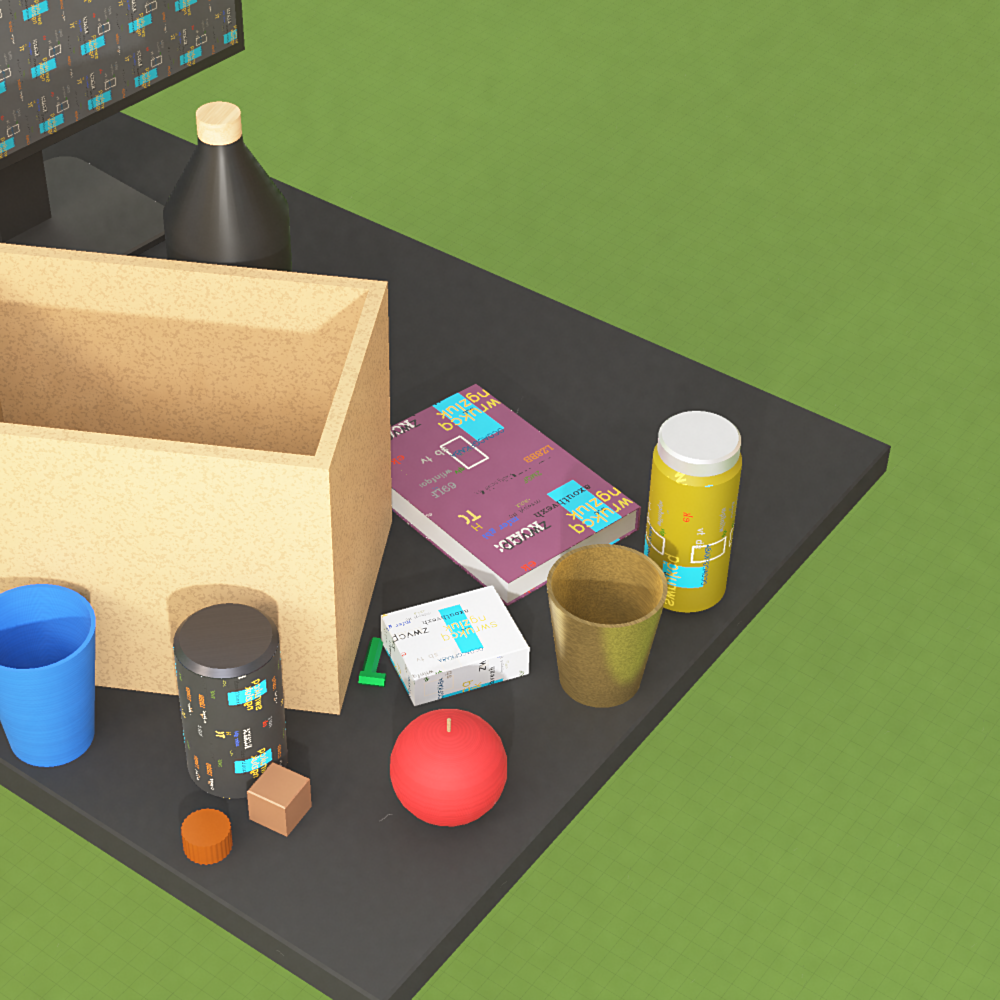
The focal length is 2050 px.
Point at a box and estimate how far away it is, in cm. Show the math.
Pixel: (454, 645)
Edges: (392, 662), (516, 626)
Span in the image = √((516 − 392)² + (662 − 626)²) = 129 px
Real span ≈ 8.9 cm
Distance = focal length × real span / span in the image = 2050 × 8.9 / 129 = 141.4 cm
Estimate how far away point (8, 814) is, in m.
2.266
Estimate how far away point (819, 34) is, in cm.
363.4
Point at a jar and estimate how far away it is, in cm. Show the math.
Pixel: (693, 507)
Edges: (648, 506), (734, 516)
Span in the image = √((734 − 648)² + (516 − 506)²) = 87 px
Real span ≈ 6.0 cm
Distance = focal length × real span / span in the image = 2050 × 6.0 / 87 = 141.4 cm
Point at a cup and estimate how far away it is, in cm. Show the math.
Pixel: (53, 693)
Edges: (47, 766), (48, 584)
Span in the image = √((48 − 47)² + (766 − 584)²) = 182 px
Real span ≈ 12.1 cm
Distance = focal length × real span / span in the image = 2050 × 12.1 / 182 = 136.3 cm
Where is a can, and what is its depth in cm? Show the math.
Pixel: (230, 697)
Edges: (221, 604), (243, 798)
Span in the image = √((243 − 221)² + (798 − 604)²) = 195 px
Real span ≈ 13.2 cm
Distance = focal length × real span / span in the image = 2050 × 13.2 / 195 = 138.8 cm
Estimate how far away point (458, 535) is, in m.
1.498
